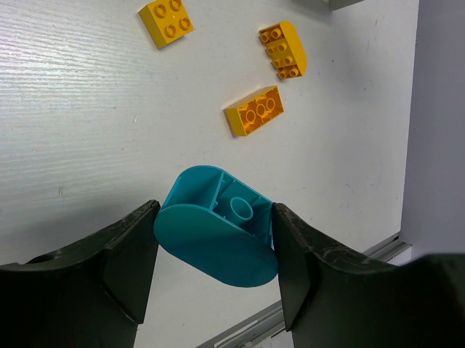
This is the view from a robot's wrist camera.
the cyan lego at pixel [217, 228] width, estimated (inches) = 2.3
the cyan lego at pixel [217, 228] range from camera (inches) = 4.9
